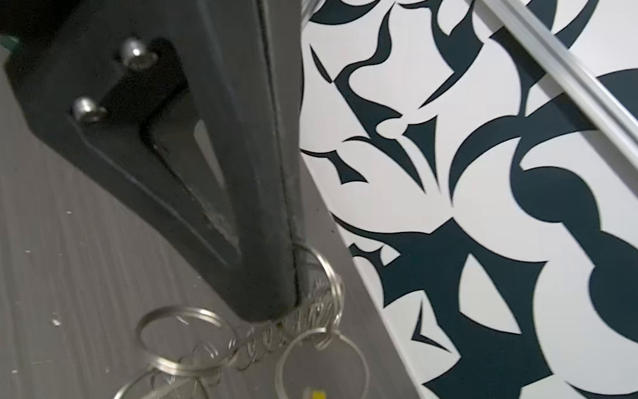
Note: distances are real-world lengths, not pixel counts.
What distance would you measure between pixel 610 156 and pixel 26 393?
0.640 metres

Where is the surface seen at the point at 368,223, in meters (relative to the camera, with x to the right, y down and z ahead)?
(0.086, 0.041, 0.713)

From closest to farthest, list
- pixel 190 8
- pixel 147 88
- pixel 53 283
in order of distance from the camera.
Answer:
pixel 190 8, pixel 147 88, pixel 53 283

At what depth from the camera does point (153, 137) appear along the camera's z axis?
0.361 feet

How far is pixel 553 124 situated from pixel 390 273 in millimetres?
322

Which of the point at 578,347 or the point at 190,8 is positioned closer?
the point at 190,8

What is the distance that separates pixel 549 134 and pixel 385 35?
312 mm

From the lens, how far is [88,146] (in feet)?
0.320

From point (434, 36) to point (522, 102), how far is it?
0.173 m

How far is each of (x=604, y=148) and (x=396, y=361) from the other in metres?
0.391

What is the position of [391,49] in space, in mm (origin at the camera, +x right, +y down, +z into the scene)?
(123, -242, 681)

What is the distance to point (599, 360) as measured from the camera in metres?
0.492

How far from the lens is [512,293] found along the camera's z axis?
0.557 m

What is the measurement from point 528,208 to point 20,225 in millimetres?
598

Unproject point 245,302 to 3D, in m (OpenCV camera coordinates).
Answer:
(-0.018, 0.024, 0.097)

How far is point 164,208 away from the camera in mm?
99

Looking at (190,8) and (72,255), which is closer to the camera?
(190,8)

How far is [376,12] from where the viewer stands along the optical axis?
27.54 inches

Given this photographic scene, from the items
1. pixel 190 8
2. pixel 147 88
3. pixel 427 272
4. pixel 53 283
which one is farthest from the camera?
pixel 427 272

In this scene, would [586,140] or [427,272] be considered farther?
[427,272]

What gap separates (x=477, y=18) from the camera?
1.914ft

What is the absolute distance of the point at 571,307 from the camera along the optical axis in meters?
0.511

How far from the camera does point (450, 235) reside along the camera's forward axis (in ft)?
2.019
